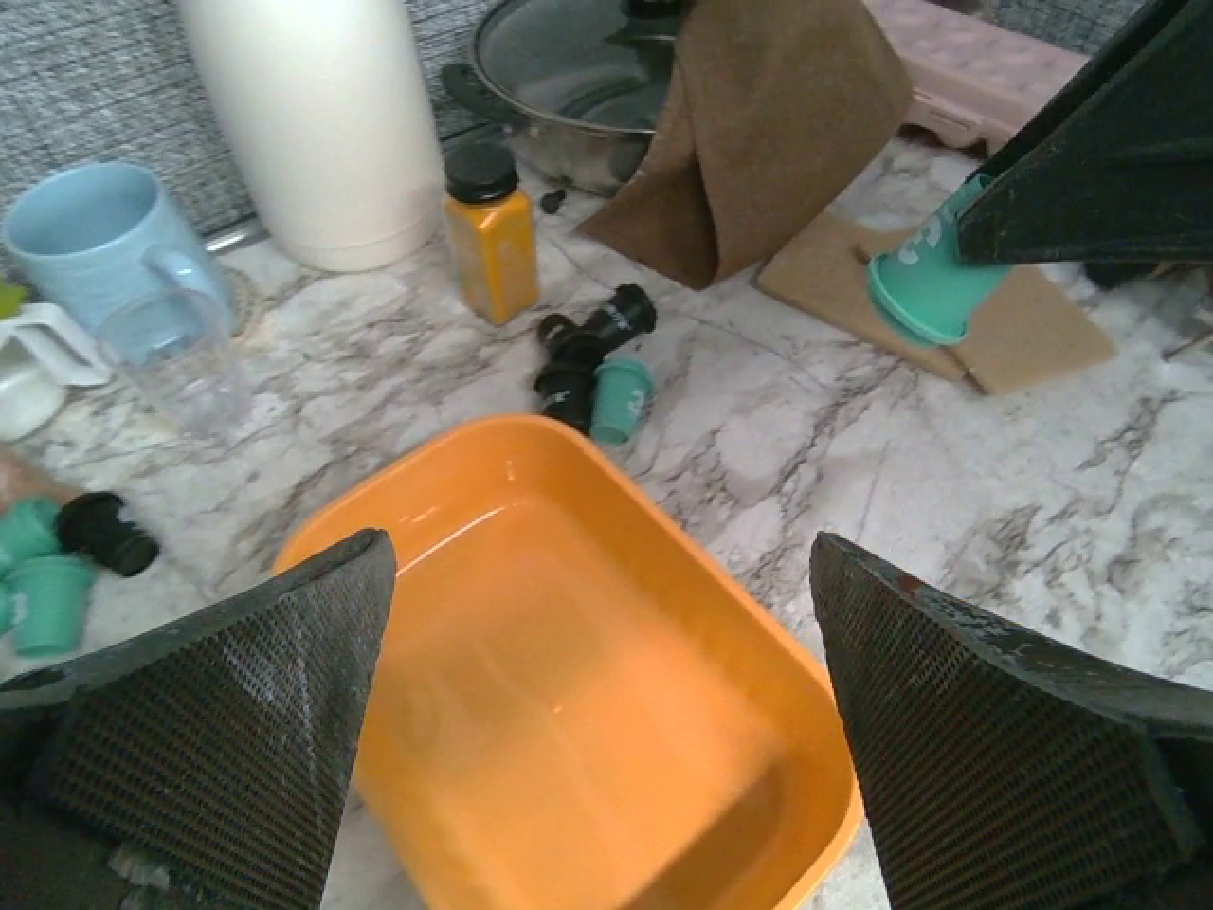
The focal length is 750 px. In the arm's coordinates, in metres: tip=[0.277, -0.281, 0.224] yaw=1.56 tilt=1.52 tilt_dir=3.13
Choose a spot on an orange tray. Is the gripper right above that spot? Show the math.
Orange tray: pixel (599, 734)
Spot straight below the gripper: (592, 793)
Error right in the image ~ 0.003 m
Error up in the image ~ 0.025 m
Image right, in the arm's axes = (cos(yaw), sin(yaw)) = (cos(1.56), sin(1.56)) = (0.011, 1.000)
Image up, in the arm's axes = (-sin(yaw), cos(yaw)) = (-1.000, 0.011)
Move = error right * image right + error up * image up = 0.003 * (0.011, 1.000) + 0.025 * (-1.000, 0.011) = (-0.025, 0.003) m
Target = tip + move = (0.277, -0.281) + (-0.025, 0.003) = (0.252, -0.278) m
Length of the move = sqrt((-0.025)**2 + 0.003**2) = 0.025 m
Lined up (within 0.02 m)? 0.025 >= 0.02, so no
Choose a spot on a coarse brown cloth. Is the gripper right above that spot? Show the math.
Coarse brown cloth: pixel (789, 90)
Spot straight below the gripper: (592, 793)
Error right in the image ~ 0.129 m
Error up in the image ~ 0.409 m
Image right, in the arm's axes = (cos(yaw), sin(yaw)) = (cos(1.56), sin(1.56)) = (0.011, 1.000)
Image up, in the arm's axes = (-sin(yaw), cos(yaw)) = (-1.000, 0.011)
Move = error right * image right + error up * image up = 0.129 * (0.011, 1.000) + 0.409 * (-1.000, 0.011) = (-0.408, 0.133) m
Target = tip + move = (0.277, -0.281) + (-0.408, 0.133) = (-0.131, -0.148) m
Length of the move = sqrt((-0.408)**2 + 0.133**2) = 0.429 m
Lined up (within 0.02 m)? 0.429 >= 0.02, so no
